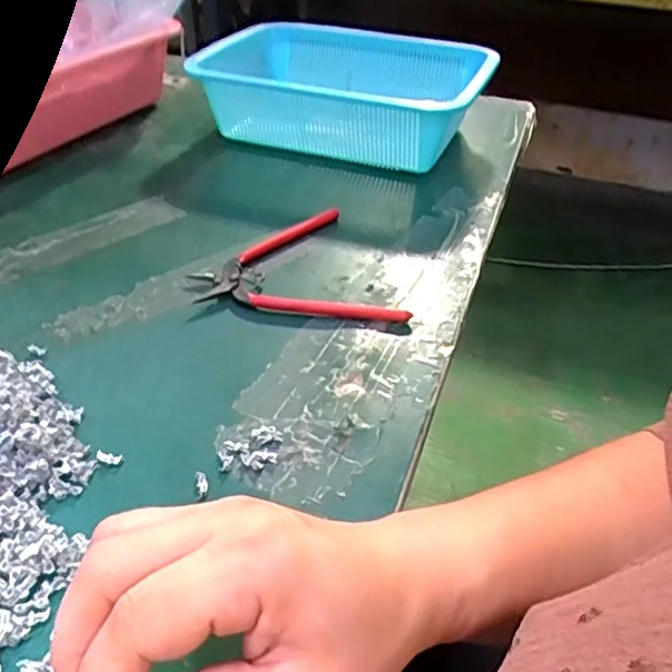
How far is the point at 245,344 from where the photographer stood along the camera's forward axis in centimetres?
39.1

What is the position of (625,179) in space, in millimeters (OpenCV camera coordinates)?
(992, -535, 2193)

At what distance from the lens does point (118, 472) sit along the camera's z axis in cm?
31.4

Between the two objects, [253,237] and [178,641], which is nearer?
[178,641]

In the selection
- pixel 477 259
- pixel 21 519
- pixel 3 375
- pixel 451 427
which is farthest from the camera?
pixel 451 427

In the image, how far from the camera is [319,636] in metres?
0.182

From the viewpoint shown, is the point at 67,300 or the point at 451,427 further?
the point at 451,427

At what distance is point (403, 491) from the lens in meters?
0.311

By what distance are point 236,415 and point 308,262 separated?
0.500 ft

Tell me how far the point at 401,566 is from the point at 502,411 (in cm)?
122.7

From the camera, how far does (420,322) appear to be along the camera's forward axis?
409 millimetres

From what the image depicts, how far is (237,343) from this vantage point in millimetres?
392

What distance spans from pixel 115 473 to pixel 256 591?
0.160 meters

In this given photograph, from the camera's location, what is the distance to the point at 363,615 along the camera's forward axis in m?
0.189

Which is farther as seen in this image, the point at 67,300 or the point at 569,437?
the point at 569,437

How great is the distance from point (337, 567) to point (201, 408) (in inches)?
7.01

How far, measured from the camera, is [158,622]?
173 millimetres

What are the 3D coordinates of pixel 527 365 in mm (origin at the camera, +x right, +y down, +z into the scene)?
(448, 69, 1496)

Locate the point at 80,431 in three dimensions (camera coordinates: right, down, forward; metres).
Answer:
(-0.133, 0.049, 0.332)

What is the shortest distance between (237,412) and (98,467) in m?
0.075

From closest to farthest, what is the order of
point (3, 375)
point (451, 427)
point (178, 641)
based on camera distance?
point (178, 641)
point (3, 375)
point (451, 427)

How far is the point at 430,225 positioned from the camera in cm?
50.4

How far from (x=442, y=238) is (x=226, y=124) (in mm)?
243
